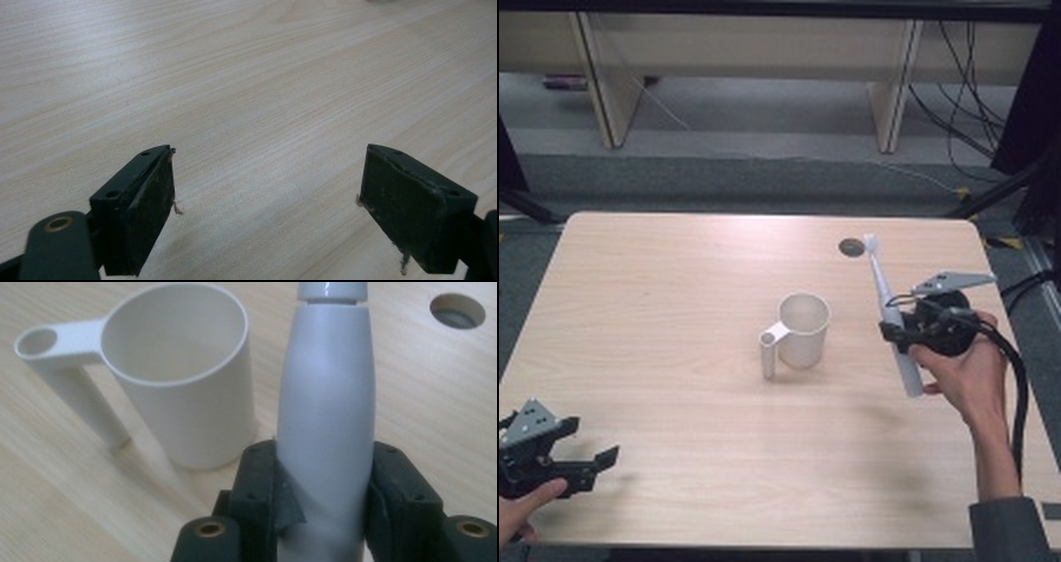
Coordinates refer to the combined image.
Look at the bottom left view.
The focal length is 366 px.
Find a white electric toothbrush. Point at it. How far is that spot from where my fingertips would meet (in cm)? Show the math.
Where the fingertips would meet: at (313, 465), depth ≈ 11.2 cm
White electric toothbrush: at (325, 412), depth ≈ 8.2 cm
Forward = object depth − fingertip depth = 8.2 − 11.2 = -3.0 cm
Right of the fingertips ≈ 0.0 cm
Down from the fingertips ≈ -1.4 cm
Distance = √(forward² + right² + down²) = √((-3.0)² + 0.0² + (-1.4)²) = 3.3 cm
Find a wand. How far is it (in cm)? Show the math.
Position in the image: (325, 451)
Opposite edges: (277, 443), (373, 446)
Apparent size = √((373 − 277)² + (446 − 443)²) = 96 px
Actual size ≈ 2.3 cm
Distance from the camera = focal length × actual size / apparent size = 366 × 2.3 / 96 = 8.8 cm
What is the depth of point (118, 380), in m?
0.179
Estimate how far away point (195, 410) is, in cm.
19.2
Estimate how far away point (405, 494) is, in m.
0.075
